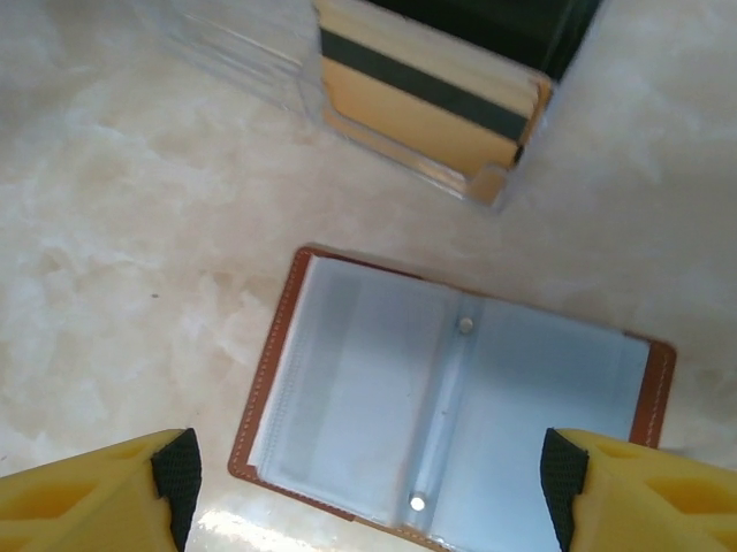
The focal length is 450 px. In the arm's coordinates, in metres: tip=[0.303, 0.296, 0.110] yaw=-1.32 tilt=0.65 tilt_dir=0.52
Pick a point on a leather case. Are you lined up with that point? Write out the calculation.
Leather case: pixel (651, 401)
Where the gripper would land if lowered straight down: (414, 407)
Error right in the picture ~ 0.088 m
Error up in the picture ~ 0.002 m
Picture right, in the arm's axes = (cos(yaw), sin(yaw)) = (cos(-1.32), sin(-1.32)) = (0.248, -0.969)
Picture up, in the arm's axes = (-sin(yaw), cos(yaw)) = (0.969, 0.248)
Move = error right * picture right + error up * picture up = 0.088 * (0.248, -0.969) + 0.002 * (0.969, 0.248) = (0.024, -0.085) m
Goal = tip + move = (0.303, 0.296) + (0.024, -0.085) = (0.327, 0.211) m
Distance to move = sqrt(0.024**2 + (-0.085)**2) = 0.088 m
Lined up (within 0.02 m)? 0.088 >= 0.02, so no
